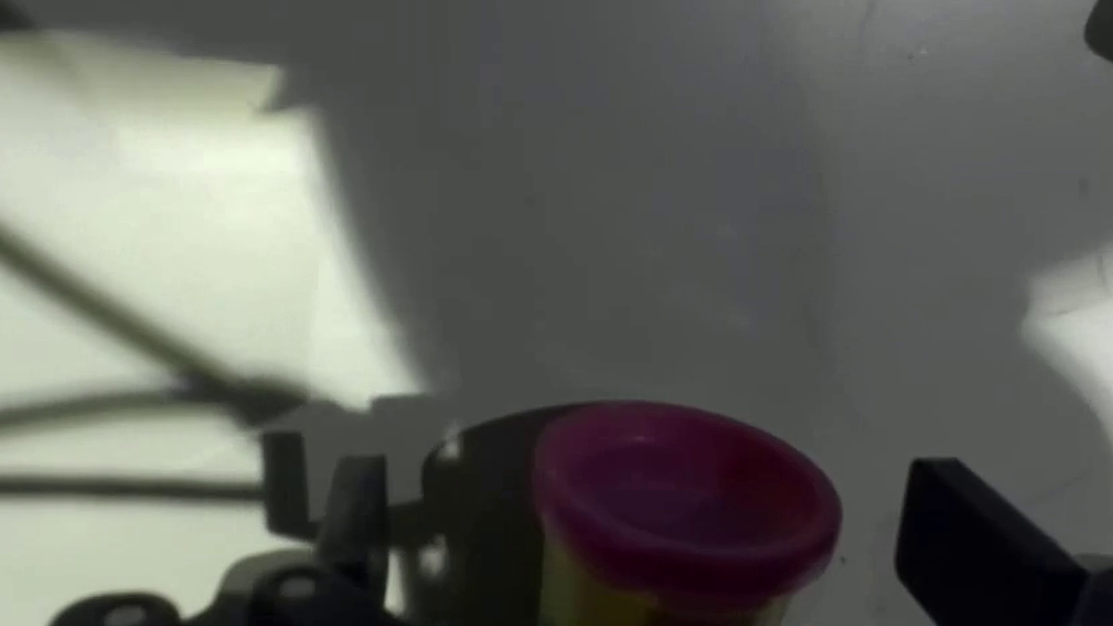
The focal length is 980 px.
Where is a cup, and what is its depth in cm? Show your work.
Position in the image: (688, 509)
Opposite edges: (544, 560), (830, 556)
Size in the image = √((830 − 544)² + (560 − 556)²) = 286 px
Actual size ≈ 4.6 cm
Depth = focal length × actual size ÷ size in the image = 980 × 4.6 ÷ 286 = 15.8 cm
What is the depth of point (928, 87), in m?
0.174
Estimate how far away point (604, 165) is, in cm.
17.5
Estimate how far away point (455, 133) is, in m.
0.172
